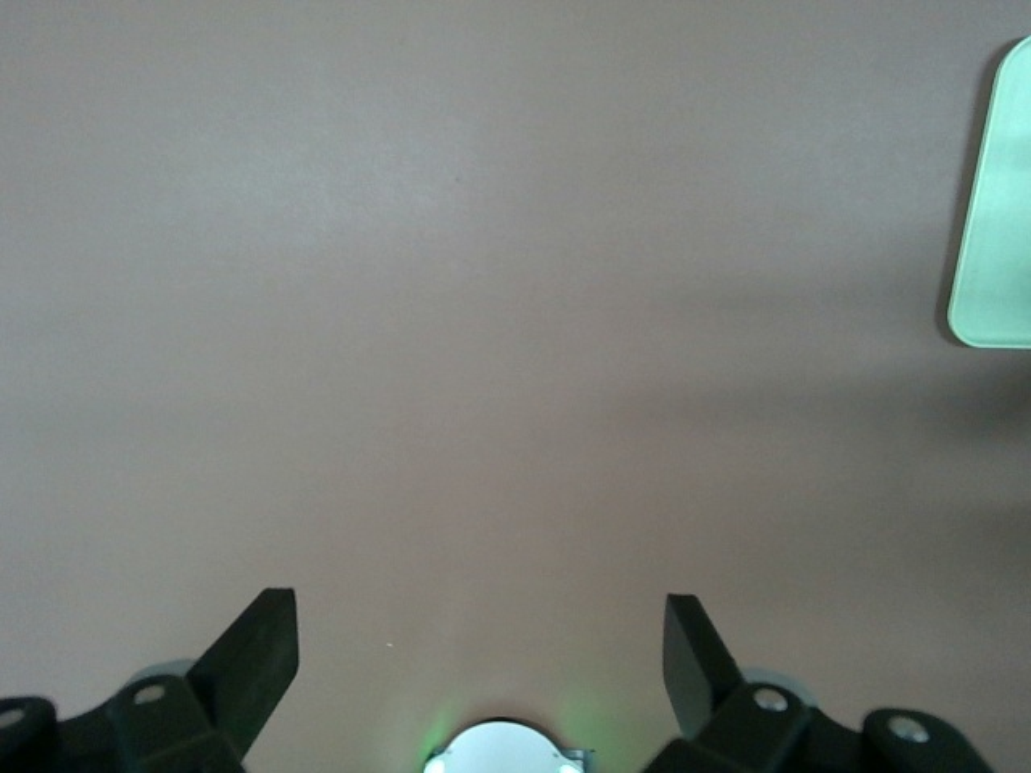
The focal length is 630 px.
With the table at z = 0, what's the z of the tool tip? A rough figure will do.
The tips are 458 mm up.

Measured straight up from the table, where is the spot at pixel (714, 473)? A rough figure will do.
It's 0 mm up.

